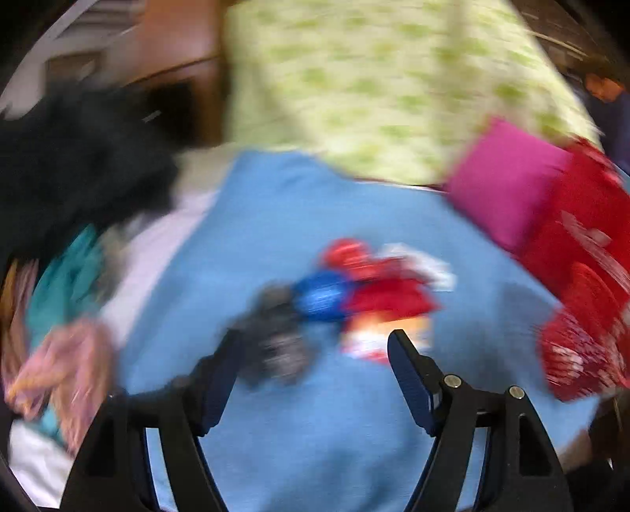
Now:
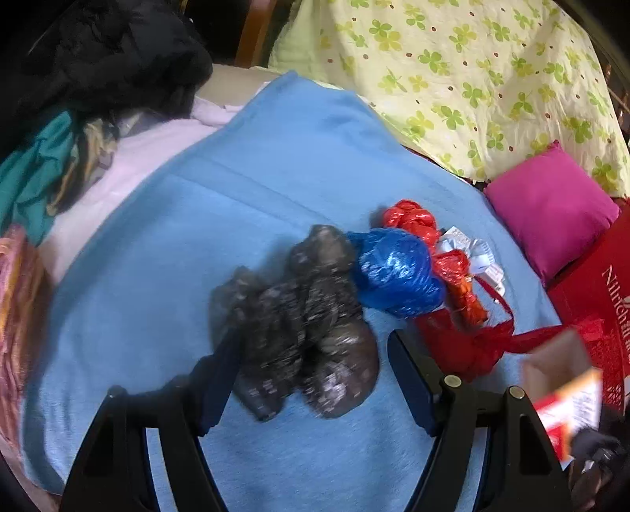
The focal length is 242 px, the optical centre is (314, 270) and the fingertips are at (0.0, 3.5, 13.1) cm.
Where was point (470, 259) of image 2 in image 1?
[405, 266]
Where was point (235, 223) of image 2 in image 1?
[226, 291]
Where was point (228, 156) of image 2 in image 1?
[213, 244]
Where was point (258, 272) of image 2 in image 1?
[244, 321]
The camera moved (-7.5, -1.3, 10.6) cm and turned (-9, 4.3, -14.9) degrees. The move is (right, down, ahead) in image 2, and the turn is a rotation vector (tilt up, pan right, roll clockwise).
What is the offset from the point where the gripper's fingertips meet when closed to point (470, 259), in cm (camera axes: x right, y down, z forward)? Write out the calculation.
Same point in image 1: (405, 266)
Lens distortion: too large to triangulate
Estimated depth ≈ 24.5 cm
Right of the camera ≈ 18.7 cm
Down from the camera ≈ -1.3 cm
From the fingertips = (right, down, depth) - fingertips = (18.7, -1.3, 24.5) - (0.0, 3.5, 13.1) = (18.7, -4.8, 11.4) cm
Between the fingers? no
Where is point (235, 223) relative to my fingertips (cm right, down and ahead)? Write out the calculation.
Same point in image 1: (226, 291)
Lens distortion: too large to triangulate
Estimated depth ≈ 20.8 cm
Right of the camera ≈ -7.2 cm
Down from the camera ≈ -4.3 cm
From the fingertips = (right, down, depth) - fingertips = (-7.2, -4.3, 20.8) - (0.0, 3.5, 13.1) = (-7.2, -7.8, 7.7) cm
Between the fingers? no
